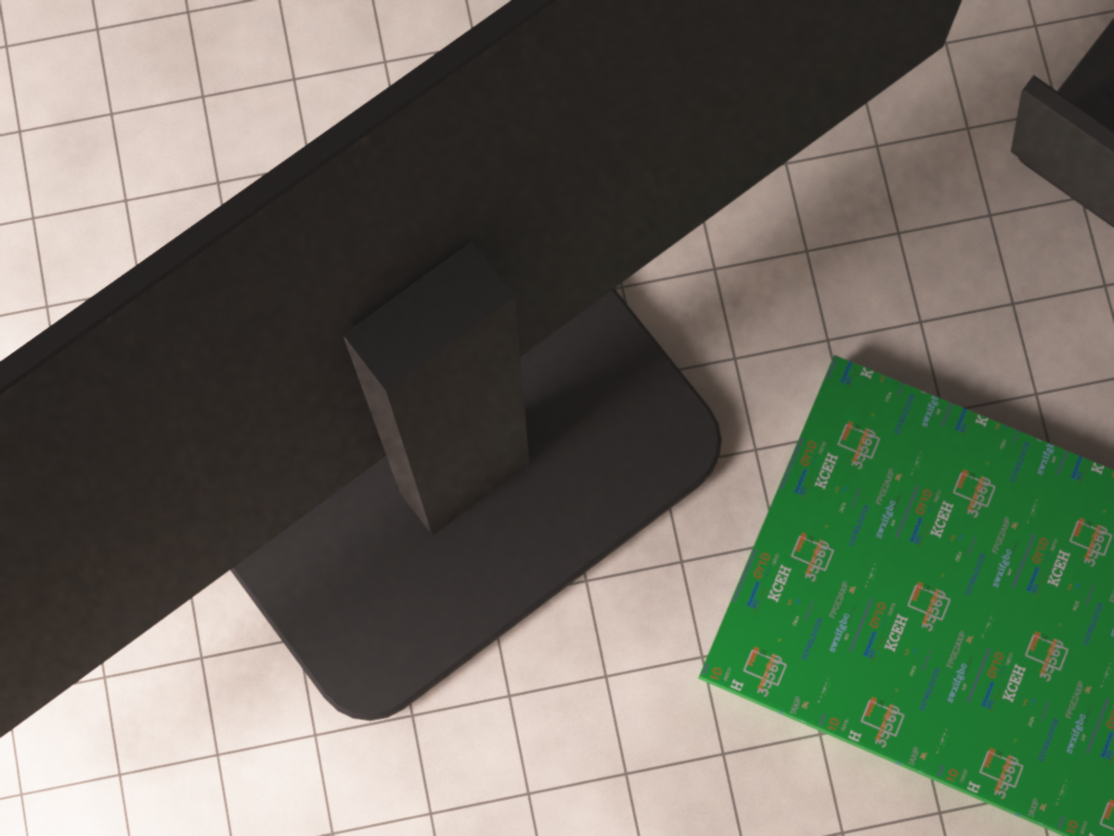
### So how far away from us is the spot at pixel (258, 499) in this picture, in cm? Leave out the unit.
90.2

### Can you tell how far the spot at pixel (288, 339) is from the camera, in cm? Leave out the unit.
75.7

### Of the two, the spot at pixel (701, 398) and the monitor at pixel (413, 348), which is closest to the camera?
monitor at pixel (413, 348)

